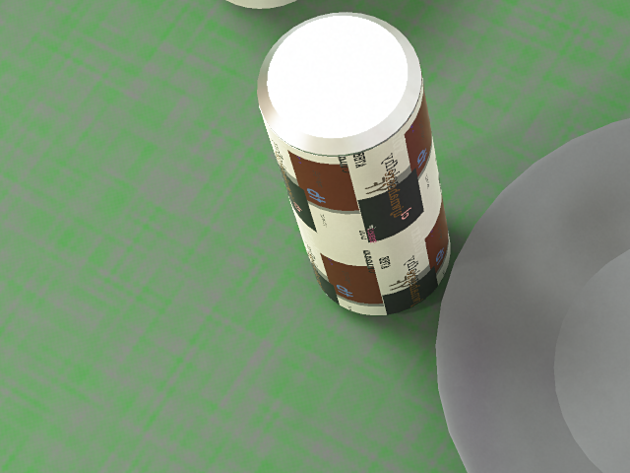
1. If I'm looking through this camera, how far away is the can at <357, 160>? (in cm) Spell it out.
Fifty-eight centimetres
2. I'm wondering how far point <507, 414> is from the can at <357, 160>. (in cm) Spell it out.
Thirteen centimetres
3. I'd like to know the distance between point <305, 365> and point <540, 383>. (in cm) Spell it out.
Nine centimetres
4. farther from camera: point <300, 181> than point <57, 177>? Answer yes or no.
No
